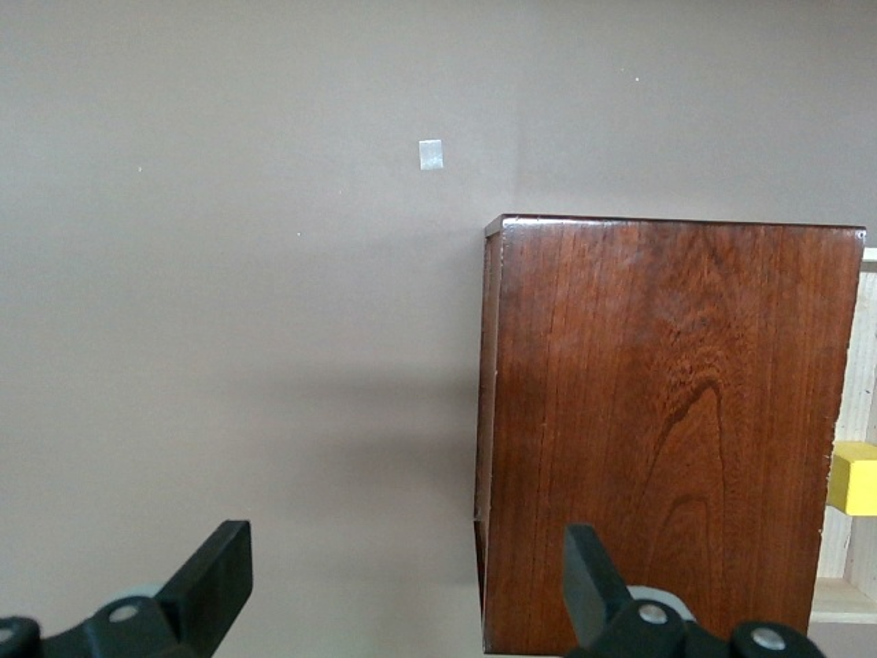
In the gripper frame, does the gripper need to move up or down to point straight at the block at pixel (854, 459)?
down

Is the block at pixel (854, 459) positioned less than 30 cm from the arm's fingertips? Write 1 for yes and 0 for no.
0

